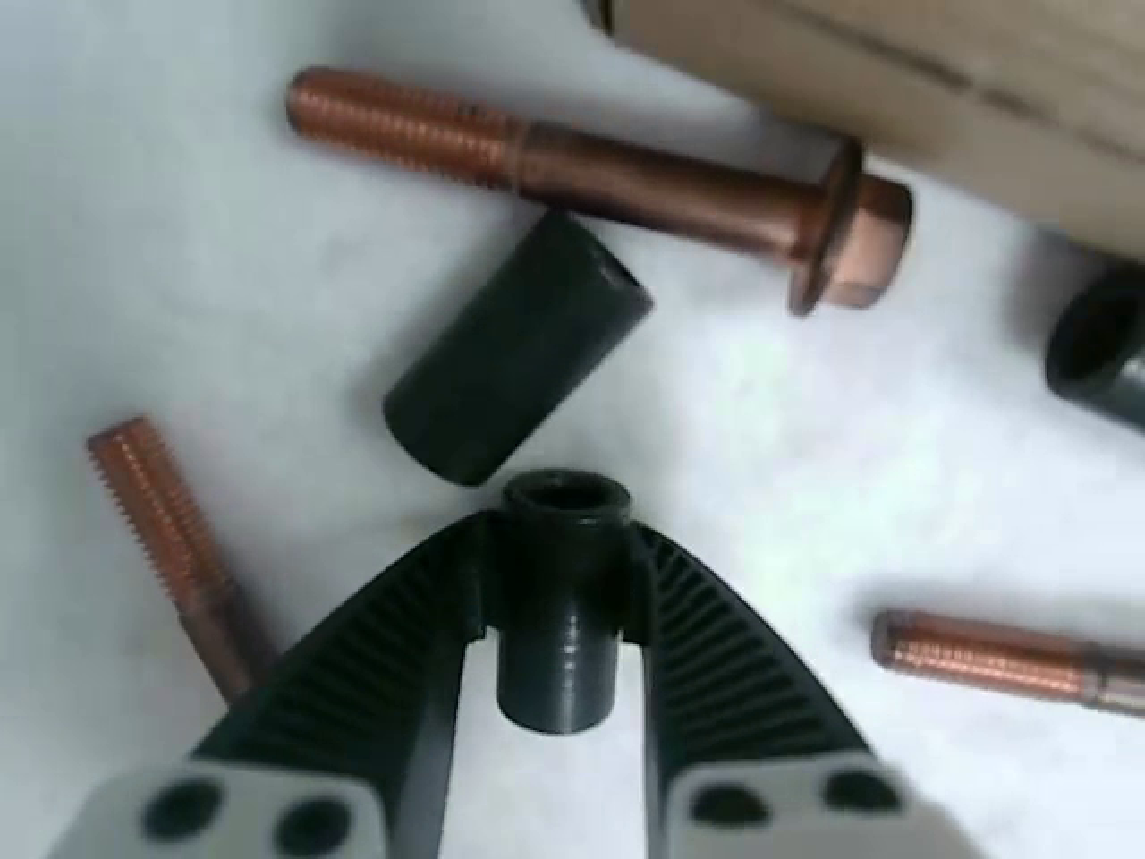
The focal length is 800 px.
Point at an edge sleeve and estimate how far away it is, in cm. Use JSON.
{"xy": [1102, 349], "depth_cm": 9.5}
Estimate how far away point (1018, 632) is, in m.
0.116
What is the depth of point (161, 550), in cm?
11.4
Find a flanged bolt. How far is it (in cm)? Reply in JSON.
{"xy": [591, 165], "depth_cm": 9.3}
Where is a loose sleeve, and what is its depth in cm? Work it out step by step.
Location: (521, 349)
Edge pixels: (411, 456), (608, 251)
Size in the image = sqrt((608 - 411)**2 + (456 - 251)**2) = 284 px
True size ~ 3.6 cm
Distance = focal length * true size / size in the image = 800 * 3.6 / 284 = 10.1 cm
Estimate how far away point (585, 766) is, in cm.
13.4
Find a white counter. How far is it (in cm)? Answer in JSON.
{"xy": [754, 450], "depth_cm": 11.0}
